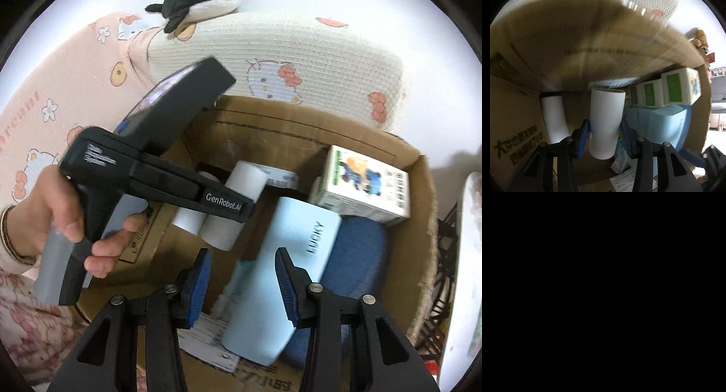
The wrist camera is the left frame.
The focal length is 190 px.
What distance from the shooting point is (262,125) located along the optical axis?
0.174 m

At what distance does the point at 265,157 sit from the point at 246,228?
12.3 cm

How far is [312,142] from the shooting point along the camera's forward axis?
0.539 ft

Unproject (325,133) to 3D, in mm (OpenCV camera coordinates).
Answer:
(77, -64, 150)

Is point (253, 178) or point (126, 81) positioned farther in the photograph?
point (126, 81)

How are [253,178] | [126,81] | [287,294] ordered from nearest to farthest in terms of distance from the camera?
[287,294] → [253,178] → [126,81]

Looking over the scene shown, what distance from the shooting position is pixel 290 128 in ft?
0.537

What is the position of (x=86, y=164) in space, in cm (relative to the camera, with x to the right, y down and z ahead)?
(-7.1, -1.8, 6.0)

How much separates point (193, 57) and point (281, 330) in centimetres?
47.0

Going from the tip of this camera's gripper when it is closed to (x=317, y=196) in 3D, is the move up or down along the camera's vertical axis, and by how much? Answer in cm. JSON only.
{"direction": "up", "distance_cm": 4.2}

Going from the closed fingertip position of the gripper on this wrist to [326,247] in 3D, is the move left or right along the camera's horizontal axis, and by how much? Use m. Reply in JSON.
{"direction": "right", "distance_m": 0.067}

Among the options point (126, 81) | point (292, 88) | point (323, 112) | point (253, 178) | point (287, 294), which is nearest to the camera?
point (287, 294)

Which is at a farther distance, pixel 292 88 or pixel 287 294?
pixel 292 88

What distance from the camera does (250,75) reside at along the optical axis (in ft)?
0.968

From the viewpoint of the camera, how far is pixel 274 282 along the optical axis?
138mm

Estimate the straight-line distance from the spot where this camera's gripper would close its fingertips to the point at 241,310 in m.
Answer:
0.056

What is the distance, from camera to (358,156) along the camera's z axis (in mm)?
140

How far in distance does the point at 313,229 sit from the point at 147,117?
139 millimetres

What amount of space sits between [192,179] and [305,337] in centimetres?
15.3

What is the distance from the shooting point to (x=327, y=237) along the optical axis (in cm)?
13.8

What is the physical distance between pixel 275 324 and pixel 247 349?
3.8cm

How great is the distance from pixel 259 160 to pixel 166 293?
18.8 centimetres

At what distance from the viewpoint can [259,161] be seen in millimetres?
225

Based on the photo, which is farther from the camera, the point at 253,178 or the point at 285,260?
the point at 253,178

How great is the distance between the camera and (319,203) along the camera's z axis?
0.153 m

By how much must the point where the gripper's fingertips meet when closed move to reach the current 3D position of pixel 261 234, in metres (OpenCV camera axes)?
(0.029, 0.011, 0.155)

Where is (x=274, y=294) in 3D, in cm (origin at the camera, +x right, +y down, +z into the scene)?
(2.6, 7.4, 13.6)
